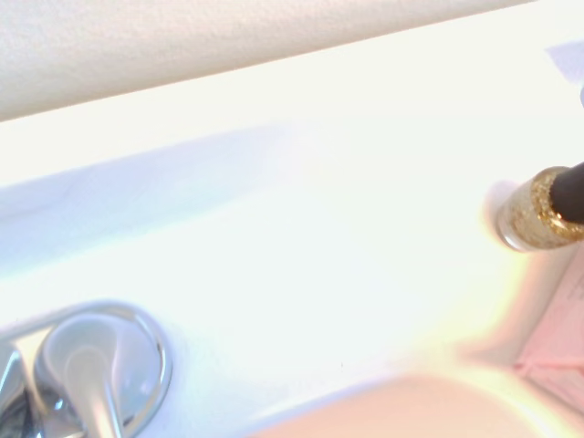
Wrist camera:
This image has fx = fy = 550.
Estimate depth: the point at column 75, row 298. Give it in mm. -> 310 millimetres
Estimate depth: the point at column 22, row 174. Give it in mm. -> 326 millimetres
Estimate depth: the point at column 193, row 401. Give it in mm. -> 303 millimetres
